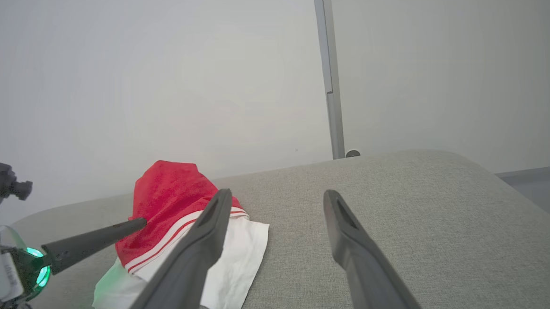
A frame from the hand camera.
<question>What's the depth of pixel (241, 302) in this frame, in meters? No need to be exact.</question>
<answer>0.23 meters.</answer>
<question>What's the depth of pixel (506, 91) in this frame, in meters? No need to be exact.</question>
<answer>0.62 meters.</answer>
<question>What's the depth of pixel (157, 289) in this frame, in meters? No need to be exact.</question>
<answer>0.06 meters.</answer>
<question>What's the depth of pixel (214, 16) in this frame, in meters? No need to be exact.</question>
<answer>0.54 meters.</answer>
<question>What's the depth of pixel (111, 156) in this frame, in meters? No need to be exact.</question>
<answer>0.69 meters.</answer>
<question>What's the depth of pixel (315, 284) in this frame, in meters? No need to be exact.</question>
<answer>0.23 meters.</answer>
